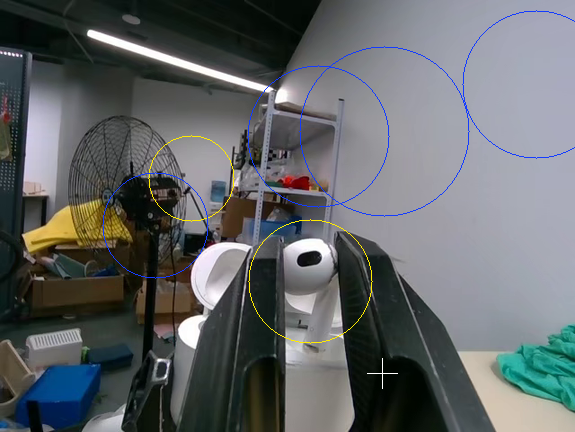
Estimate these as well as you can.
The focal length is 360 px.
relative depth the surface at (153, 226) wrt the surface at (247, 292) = 104.3 centimetres
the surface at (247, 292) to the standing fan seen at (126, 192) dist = 111.5 centimetres
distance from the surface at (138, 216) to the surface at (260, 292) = 111.4 centimetres
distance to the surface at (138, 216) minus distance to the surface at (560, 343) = 37.9 centimetres
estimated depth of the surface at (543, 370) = 65.7 centimetres
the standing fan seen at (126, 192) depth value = 107.8 centimetres
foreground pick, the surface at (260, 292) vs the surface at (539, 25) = the surface at (260, 292)
